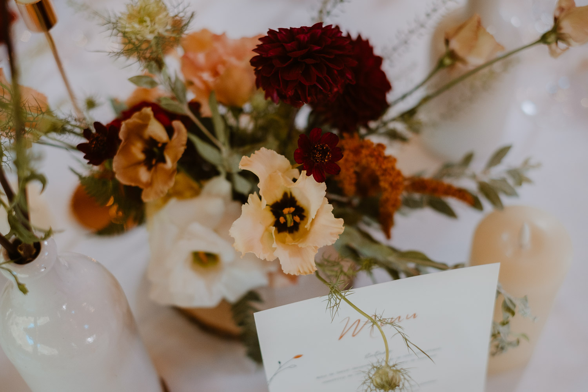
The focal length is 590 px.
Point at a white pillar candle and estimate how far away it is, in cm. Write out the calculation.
Position in the image: (523, 269)
Edges: (522, 367), (523, 205)
Size in pixels = sqrt((523 - 522)^2 + (367 - 205)^2) = 162 px
Actual size: about 11.0 cm
Distance from the camera = focal length * actual size / size in pixels = 590 * 11.0 / 162 = 40.1 cm
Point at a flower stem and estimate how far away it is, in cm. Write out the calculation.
Position in the image: (461, 79)
Edges: (382, 124), (542, 37)
Size in pixels = sqrt((542 - 382)^2 + (124 - 37)^2) = 182 px
Actual size: about 12.6 cm
Distance from the camera = focal length * actual size / size in pixels = 590 * 12.6 / 182 = 40.8 cm
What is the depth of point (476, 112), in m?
0.55
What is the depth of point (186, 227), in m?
0.38
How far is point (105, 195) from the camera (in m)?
0.38
